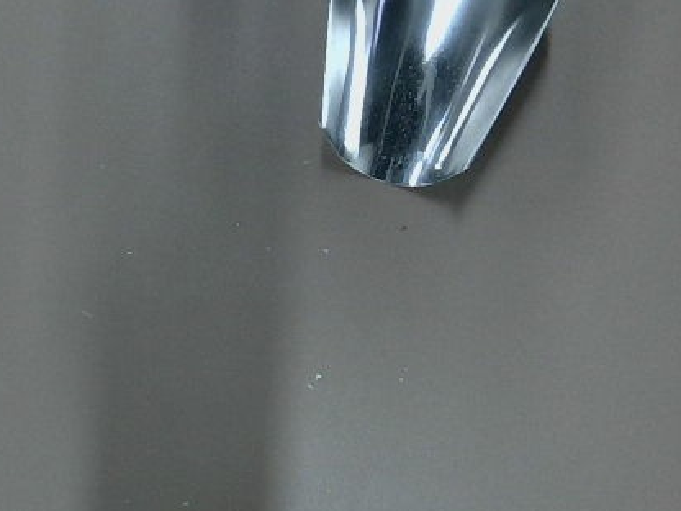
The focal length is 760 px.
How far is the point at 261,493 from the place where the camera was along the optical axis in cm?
35.4

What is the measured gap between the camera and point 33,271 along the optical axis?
36.0 cm

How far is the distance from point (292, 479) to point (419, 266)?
0.12 meters

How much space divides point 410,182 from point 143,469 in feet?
0.61

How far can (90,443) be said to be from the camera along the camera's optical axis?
14.05 inches

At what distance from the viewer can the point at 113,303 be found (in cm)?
35.9

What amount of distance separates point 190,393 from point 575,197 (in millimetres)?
201

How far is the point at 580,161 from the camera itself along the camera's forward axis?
354 millimetres

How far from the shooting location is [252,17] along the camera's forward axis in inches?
14.19

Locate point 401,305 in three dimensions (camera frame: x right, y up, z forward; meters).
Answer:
(0.028, -0.023, 0.355)

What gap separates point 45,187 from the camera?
1.184 feet

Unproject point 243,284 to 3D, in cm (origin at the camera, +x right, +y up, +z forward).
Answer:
(-4.6, -1.4, 35.7)

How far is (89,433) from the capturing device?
0.36 meters

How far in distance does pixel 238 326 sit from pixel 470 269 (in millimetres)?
112

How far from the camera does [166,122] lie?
360mm

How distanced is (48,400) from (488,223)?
0.23 meters

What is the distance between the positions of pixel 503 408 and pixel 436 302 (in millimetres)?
57

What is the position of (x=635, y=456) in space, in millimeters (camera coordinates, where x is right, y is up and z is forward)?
(133, -91, 350)
